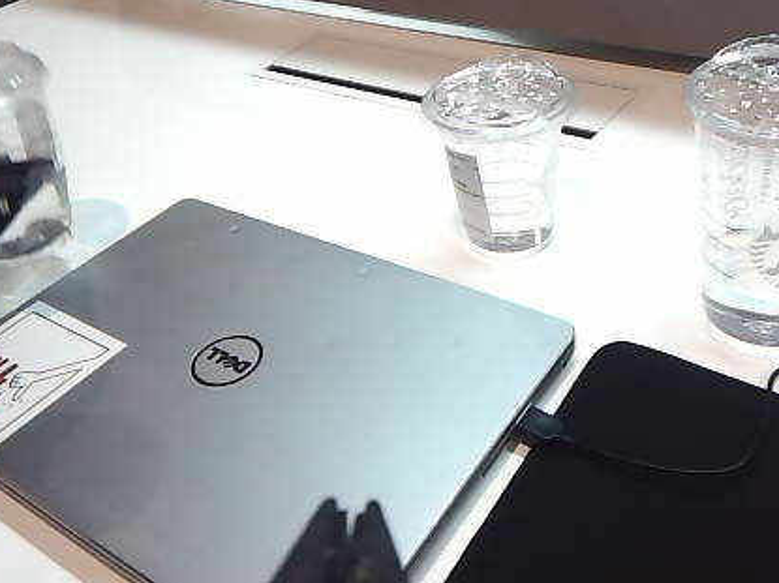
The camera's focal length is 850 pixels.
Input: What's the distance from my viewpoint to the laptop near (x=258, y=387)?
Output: Its depth is about 45.8cm.
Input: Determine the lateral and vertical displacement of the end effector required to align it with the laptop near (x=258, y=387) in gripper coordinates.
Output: The gripper should go 9.2cm to the left and 24.1cm down.
